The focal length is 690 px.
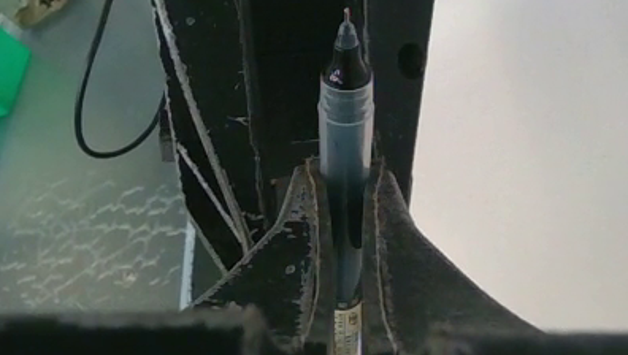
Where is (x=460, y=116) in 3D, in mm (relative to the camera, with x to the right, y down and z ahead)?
(107, -45, 491)

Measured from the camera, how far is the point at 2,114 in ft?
2.797

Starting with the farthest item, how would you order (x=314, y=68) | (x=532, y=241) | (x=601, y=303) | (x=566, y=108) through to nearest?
(x=566, y=108) > (x=532, y=241) > (x=601, y=303) > (x=314, y=68)

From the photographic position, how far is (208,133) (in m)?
0.172

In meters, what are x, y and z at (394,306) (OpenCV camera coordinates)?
(0.009, 0.014, 0.079)

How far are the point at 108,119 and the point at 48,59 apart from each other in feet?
0.674

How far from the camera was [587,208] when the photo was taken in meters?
0.407

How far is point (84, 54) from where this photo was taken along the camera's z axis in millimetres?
827

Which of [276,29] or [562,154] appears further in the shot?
[562,154]

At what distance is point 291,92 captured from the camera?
0.646 ft

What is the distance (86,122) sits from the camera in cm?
75.1

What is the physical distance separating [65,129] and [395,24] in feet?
2.171

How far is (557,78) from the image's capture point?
459 mm

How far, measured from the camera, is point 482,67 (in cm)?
49.9

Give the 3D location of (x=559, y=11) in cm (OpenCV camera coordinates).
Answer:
(18.1, -12.2, 48.3)

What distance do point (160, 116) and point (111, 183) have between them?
78 mm

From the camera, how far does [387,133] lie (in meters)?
0.178

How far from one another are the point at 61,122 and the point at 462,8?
1.553 ft

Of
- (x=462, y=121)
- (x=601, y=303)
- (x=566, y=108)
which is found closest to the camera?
(x=601, y=303)

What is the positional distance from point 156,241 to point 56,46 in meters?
0.402

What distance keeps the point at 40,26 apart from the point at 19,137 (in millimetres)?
199

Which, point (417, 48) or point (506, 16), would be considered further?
point (506, 16)

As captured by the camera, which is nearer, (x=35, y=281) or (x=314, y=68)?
(x=314, y=68)
